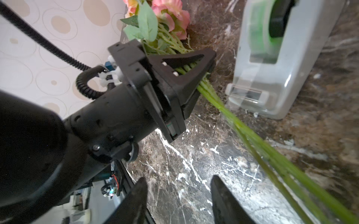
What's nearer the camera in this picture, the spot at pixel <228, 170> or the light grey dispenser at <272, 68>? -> light grey dispenser at <272, 68>
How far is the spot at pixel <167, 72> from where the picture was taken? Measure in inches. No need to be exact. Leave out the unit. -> 5
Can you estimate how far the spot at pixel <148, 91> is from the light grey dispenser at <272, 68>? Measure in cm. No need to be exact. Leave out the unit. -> 11
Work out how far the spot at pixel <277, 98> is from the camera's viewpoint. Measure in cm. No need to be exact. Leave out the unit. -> 11
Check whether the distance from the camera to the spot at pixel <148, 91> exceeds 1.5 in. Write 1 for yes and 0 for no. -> 1
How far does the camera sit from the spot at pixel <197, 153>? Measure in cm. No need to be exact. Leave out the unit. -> 19
